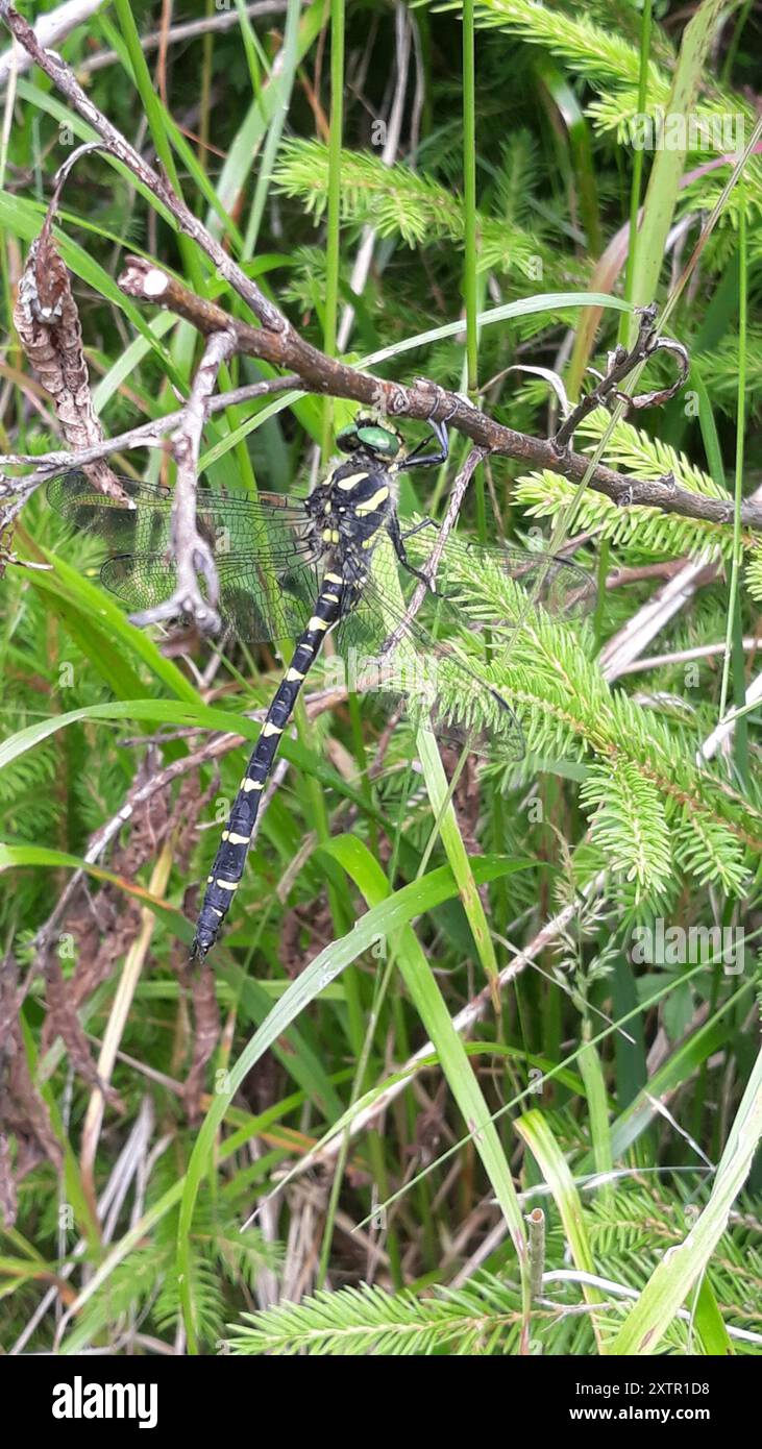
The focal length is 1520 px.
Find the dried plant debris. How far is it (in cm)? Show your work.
Position in the image: (59, 346)
Endpoints: (56, 190), (103, 491)
Apparent span = sqrt((103 - 56)**2 + (491 - 190)**2) = 305 px
True span ~ 3.8 cm
Distance = focal length * true span / apparent span = 1520 * 3.8 / 305 = 18.9 cm
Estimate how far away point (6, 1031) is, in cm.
28.1
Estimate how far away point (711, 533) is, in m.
0.25
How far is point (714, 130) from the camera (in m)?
0.26
